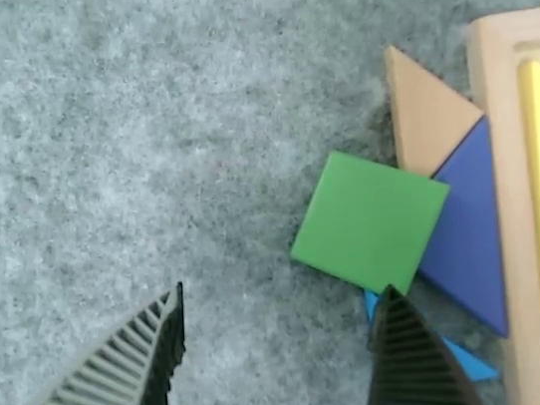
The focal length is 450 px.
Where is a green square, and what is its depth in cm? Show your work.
Pixel: (372, 215)
Edges: (312, 199), (425, 244)
Span in pixels = √((425 - 312)² + (244 - 199)²) = 122 px
Real span ≈ 3.4 cm
Distance from the camera = focal length · real span / span in pixels = 450 · 3.4 / 122 = 12.5 cm
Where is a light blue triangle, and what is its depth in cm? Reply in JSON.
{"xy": [478, 370], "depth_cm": 13.5}
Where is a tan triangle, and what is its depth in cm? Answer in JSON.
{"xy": [433, 118], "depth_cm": 13.5}
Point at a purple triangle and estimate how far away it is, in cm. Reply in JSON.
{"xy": [462, 255], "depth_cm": 13.4}
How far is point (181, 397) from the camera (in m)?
0.150
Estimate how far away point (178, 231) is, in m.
0.147
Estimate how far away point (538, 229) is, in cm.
13.1
